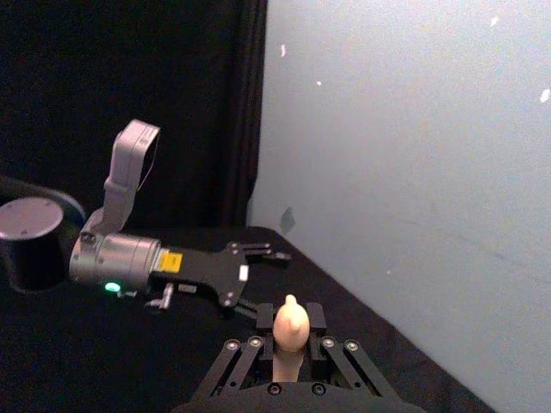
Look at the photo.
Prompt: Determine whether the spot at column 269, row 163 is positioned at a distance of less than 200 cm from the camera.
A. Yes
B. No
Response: A

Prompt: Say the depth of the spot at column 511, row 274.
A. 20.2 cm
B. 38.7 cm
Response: B

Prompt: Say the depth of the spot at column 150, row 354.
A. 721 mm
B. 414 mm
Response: B

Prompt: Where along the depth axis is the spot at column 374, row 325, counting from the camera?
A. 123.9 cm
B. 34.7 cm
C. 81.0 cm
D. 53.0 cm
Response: D

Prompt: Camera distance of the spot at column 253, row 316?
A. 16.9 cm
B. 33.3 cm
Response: B

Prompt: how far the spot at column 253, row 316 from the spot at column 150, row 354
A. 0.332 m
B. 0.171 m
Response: B

